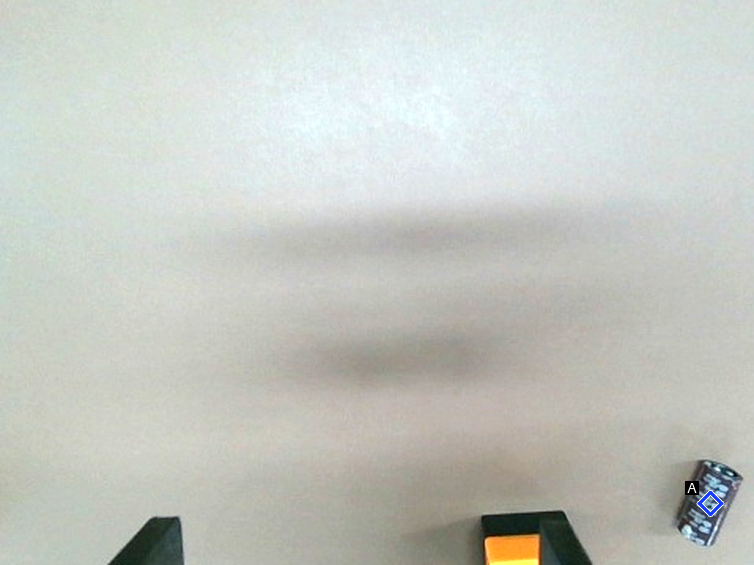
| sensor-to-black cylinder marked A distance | 47.9 centimetres |
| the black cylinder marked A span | 6.6 centimetres |
